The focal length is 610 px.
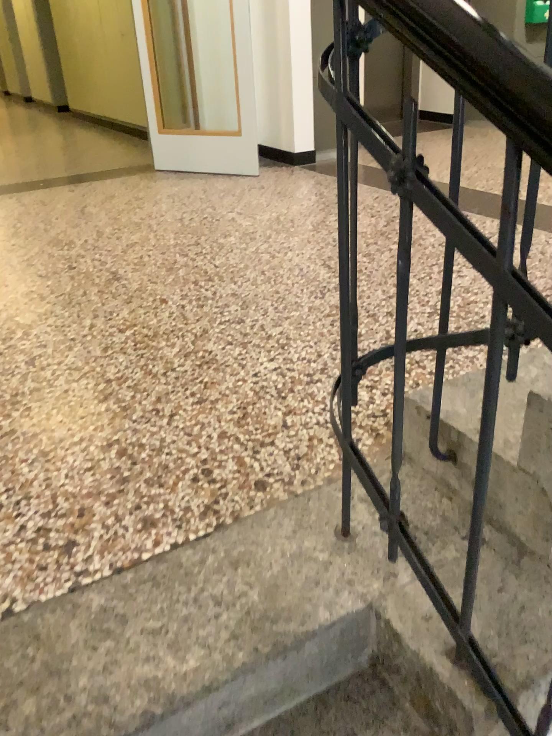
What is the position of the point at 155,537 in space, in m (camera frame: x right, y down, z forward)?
(-0.24, 0.35, 1.21)

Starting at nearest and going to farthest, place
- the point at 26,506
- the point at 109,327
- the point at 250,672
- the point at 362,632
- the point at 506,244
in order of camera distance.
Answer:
the point at 506,244 < the point at 250,672 < the point at 362,632 < the point at 26,506 < the point at 109,327

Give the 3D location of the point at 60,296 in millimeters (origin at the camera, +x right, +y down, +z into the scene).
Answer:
(-863, -257, 2471)

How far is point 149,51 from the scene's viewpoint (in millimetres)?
4371

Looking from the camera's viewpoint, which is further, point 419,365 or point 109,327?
point 109,327

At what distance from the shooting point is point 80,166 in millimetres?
4871

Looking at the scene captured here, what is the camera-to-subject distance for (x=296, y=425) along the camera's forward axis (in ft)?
5.08

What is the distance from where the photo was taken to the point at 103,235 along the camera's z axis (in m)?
3.22

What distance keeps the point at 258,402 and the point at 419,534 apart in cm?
62

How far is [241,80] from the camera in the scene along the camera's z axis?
405 cm

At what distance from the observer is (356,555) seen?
3.72 feet

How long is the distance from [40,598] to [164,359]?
922 millimetres

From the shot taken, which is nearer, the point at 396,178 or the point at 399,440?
the point at 396,178

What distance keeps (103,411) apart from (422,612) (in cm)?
100

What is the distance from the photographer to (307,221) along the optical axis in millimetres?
3229

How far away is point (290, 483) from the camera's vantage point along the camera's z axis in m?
1.35

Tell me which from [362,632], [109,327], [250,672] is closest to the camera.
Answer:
[250,672]

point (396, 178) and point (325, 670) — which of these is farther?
point (325, 670)

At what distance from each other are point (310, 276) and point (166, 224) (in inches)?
47.2

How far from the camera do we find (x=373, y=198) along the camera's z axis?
3.70m

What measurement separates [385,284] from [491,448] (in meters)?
1.36

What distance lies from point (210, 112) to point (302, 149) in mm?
777

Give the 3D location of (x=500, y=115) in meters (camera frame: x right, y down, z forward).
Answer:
(0.21, -0.23, 0.57)
